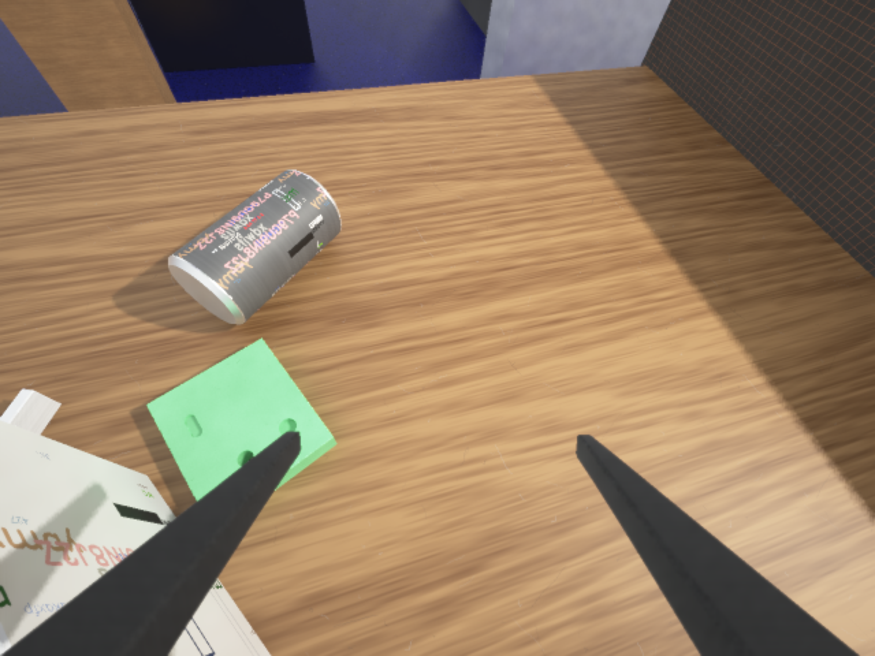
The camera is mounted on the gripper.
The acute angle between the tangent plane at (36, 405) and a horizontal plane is 90°.
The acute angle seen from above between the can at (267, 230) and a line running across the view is 59°.
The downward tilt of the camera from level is 58°.
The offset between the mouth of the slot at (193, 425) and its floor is 3 mm.
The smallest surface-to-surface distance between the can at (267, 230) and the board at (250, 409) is 18 mm.
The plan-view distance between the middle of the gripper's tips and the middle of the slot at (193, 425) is 155 mm.
